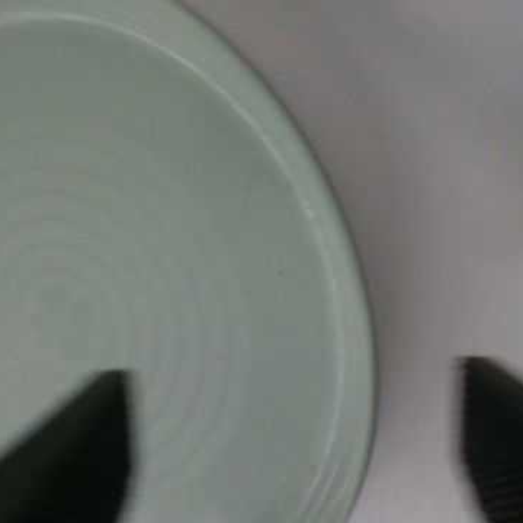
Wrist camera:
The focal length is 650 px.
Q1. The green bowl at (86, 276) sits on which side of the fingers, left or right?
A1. left

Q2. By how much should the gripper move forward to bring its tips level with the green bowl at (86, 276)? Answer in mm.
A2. 68 millimeters

